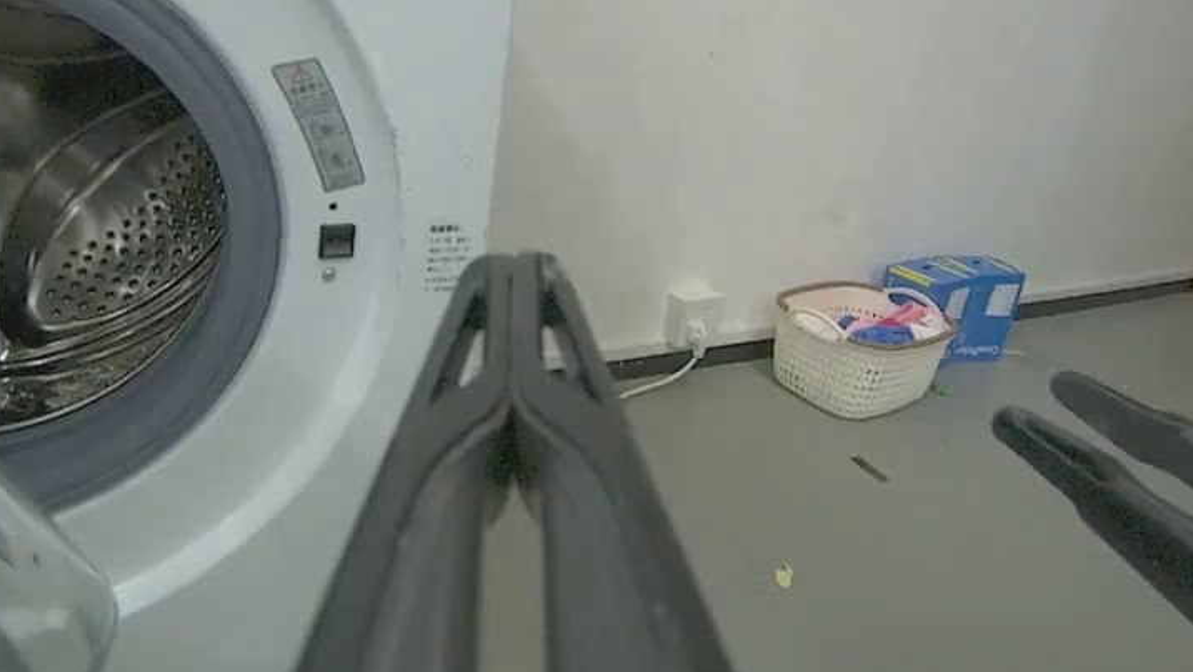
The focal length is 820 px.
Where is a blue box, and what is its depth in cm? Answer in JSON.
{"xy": [973, 282], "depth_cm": 153.4}
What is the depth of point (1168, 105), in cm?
183.0
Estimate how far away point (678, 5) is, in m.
1.169
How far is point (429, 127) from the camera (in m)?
0.475
